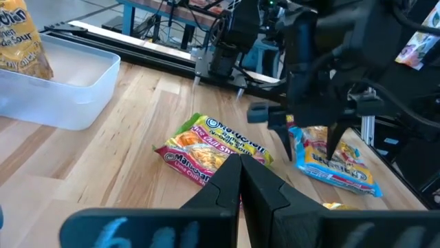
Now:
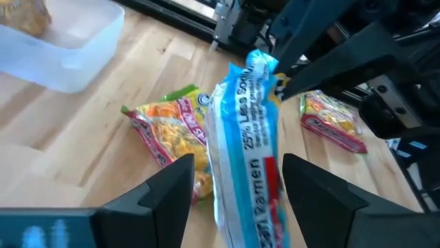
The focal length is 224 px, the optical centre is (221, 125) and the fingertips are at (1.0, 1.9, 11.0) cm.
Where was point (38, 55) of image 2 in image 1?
[52, 96]
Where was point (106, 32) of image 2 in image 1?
[109, 72]
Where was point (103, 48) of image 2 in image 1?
[107, 87]
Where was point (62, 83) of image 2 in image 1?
[70, 121]
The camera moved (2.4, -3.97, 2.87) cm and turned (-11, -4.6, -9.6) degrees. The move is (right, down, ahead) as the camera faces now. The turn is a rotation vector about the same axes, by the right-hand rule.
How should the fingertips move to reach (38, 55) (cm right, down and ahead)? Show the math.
Same point in image 1: (52, 96)
Lens distortion: small
Corrected for the turn = (52, 96) rotated by (11, 4.6, 9.6) degrees = (81, 27)
Parallax in x = 81 - 38 = 43 px
Pixels from centre = 81 - 221 = -140 px
Depth = (focal length × move right - pixels from centre × move ahead) / parallax = (224 × 2.4 - (-140) × 2.87) / 43 = (537.6 - (-401.8)) / 43 = 939.4 / 43 = 21.8 cm
Right of the camera ≈ -18.1 cm
Down from the camera ≈ -7.0 cm
From the fingertips = (right, down, depth) - fingertips = (-18.1, -7.0, 21.8) - (1.0, 1.9, 11.0) = (-19.1, -8.9, 10.8) cm
Is that point where the fingertips would close? no
